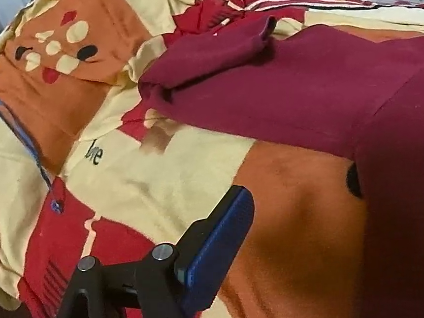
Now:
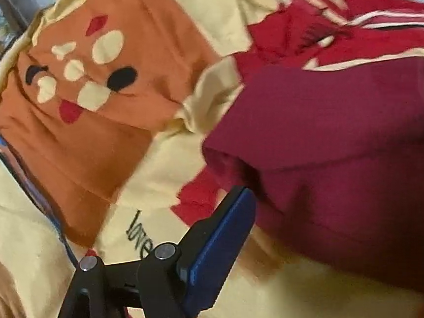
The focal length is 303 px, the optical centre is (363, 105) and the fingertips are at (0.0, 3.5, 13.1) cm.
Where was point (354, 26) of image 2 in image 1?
[247, 10]
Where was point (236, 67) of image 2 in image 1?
[164, 41]
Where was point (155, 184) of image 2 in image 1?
[107, 119]
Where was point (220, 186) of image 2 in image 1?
[150, 107]
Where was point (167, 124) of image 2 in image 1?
[117, 77]
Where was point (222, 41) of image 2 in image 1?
[156, 27]
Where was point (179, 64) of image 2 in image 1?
[126, 41]
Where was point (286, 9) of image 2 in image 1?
[201, 2]
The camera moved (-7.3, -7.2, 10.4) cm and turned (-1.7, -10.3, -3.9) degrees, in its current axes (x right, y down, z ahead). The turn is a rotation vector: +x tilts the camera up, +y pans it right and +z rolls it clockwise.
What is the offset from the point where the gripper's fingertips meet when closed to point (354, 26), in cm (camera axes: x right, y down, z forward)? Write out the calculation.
Same point in image 1: (247, 10)
Lens distortion: too large to triangulate
Estimated depth ≈ 30.7 cm
Right of the camera ≈ -0.9 cm
Down from the camera ≈ -8.2 cm
From the fingertips = (right, down, depth) - fingertips = (-0.9, -8.2, 30.7) - (0.0, 3.5, 13.1) = (-0.9, -11.7, 17.6) cm
Would closing now pinch that exact spot? no
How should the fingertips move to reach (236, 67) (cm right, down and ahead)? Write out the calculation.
Same point in image 1: (164, 41)
Lens distortion: too large to triangulate
Estimated depth ≈ 26.3 cm
Right of the camera ≈ -11.8 cm
Down from the camera ≈ -3.5 cm
From the fingertips = (right, down, depth) - fingertips = (-11.8, -3.5, 26.3) - (0.0, 3.5, 13.1) = (-11.8, -7.0, 13.2) cm
Would closing now pinch that exact spot? no
